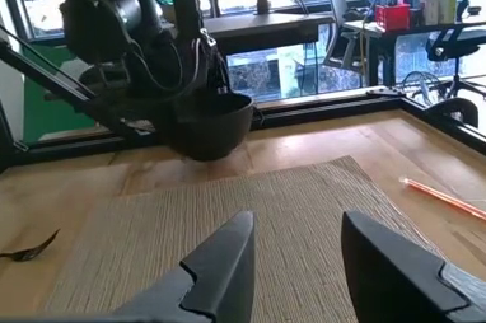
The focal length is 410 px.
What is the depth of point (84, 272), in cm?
41.0
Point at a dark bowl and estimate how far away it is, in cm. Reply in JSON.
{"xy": [204, 136], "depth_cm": 57.4}
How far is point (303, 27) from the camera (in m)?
1.253
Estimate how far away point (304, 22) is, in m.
1.248
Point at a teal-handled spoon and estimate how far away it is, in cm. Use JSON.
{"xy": [26, 254], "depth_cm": 45.2}
